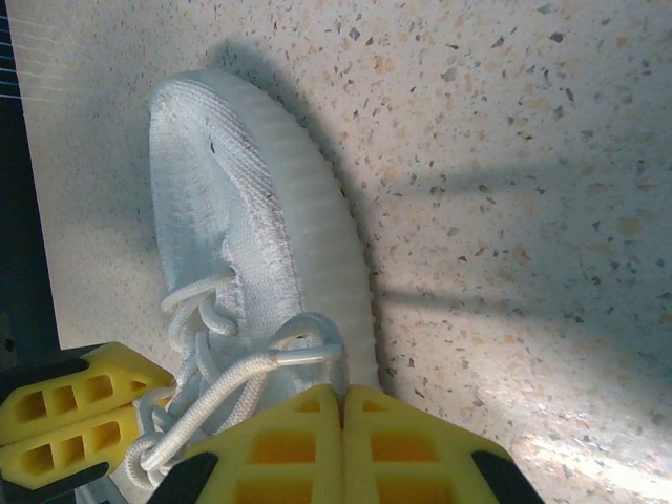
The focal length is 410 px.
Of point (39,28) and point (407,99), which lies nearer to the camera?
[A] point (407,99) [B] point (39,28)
[A] point (407,99)
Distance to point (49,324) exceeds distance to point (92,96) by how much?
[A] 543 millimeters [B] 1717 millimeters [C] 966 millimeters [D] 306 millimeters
[D] 306 millimeters
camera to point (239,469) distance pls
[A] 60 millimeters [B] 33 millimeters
[A] 60 millimeters
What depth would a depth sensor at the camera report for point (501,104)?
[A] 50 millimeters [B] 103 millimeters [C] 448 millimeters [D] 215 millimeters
[B] 103 millimeters
